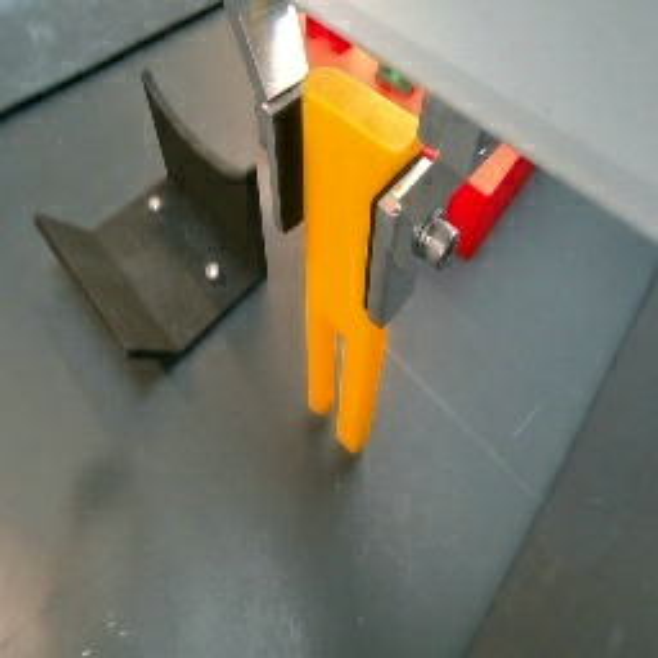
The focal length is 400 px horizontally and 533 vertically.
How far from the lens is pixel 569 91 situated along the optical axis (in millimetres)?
61

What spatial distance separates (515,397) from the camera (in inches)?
10.21

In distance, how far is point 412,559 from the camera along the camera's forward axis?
0.216 m

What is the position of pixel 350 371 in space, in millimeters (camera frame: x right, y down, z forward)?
(14, 15, 188)

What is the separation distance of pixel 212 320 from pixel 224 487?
0.087 metres

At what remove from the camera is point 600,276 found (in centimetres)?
30.6

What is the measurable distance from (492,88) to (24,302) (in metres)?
0.328

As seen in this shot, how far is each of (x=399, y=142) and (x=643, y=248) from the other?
0.314m

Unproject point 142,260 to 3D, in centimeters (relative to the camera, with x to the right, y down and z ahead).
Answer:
(-13.3, -3.8, 29.7)

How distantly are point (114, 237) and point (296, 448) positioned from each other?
191 mm

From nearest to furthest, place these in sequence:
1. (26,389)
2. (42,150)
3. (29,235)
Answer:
(26,389), (29,235), (42,150)

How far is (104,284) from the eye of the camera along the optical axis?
0.867 feet

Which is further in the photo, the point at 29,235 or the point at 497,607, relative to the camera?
the point at 29,235

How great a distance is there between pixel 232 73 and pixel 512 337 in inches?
13.36

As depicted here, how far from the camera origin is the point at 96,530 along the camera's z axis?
0.220 metres

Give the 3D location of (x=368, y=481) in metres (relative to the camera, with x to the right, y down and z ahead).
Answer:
(0.028, 0.067, 0.234)

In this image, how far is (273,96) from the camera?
0.416 ft

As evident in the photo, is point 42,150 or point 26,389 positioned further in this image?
point 42,150

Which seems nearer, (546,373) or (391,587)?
(391,587)

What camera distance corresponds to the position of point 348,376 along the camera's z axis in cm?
19.1

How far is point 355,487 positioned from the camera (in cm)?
23.3

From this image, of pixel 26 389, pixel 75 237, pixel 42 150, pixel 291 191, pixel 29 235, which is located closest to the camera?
pixel 291 191

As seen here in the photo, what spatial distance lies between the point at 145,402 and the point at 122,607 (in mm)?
89
